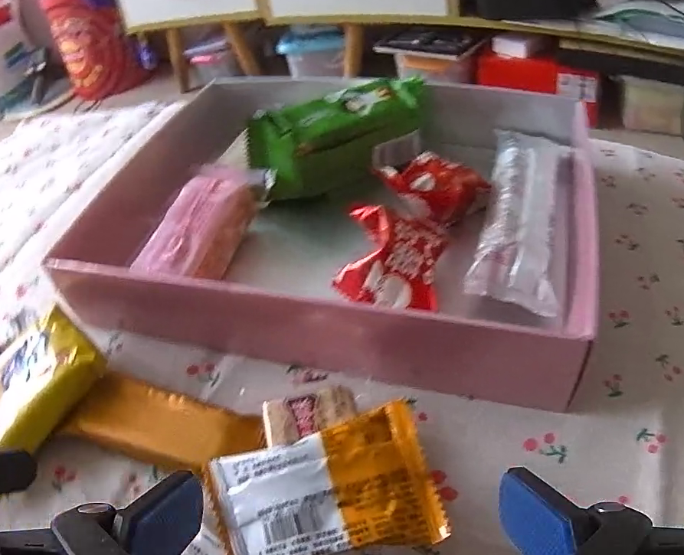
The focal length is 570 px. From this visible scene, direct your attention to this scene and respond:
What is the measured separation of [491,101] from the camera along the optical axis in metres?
0.335

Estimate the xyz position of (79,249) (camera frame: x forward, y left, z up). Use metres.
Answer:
(0.277, 0.137, 0.017)

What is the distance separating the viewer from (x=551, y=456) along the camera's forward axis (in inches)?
7.89

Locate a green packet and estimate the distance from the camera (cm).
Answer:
(335,138), 30.3 cm

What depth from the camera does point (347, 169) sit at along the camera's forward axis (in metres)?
0.316

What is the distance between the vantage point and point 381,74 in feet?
3.874

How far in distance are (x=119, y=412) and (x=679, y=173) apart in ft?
1.161

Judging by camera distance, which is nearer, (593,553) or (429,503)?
(593,553)

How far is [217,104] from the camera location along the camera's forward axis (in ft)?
1.261

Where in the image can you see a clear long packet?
[519,221]

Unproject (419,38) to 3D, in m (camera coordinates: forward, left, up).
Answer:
(1.024, -0.144, 0.461)

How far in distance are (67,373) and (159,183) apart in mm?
152

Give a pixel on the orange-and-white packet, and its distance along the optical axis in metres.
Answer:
[328,501], 0.170 metres

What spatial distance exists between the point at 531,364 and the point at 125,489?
16.7 centimetres

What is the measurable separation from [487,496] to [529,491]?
0.095 meters

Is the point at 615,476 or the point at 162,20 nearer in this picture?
the point at 615,476

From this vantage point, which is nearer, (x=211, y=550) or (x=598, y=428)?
(x=211, y=550)

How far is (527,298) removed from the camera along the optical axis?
24.2 cm

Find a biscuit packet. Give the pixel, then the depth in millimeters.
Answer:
[309, 414], 206 millimeters

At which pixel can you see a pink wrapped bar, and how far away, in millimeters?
(198, 230), 279 millimeters

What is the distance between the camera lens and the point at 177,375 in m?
0.252

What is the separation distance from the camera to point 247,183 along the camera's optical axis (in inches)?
11.81
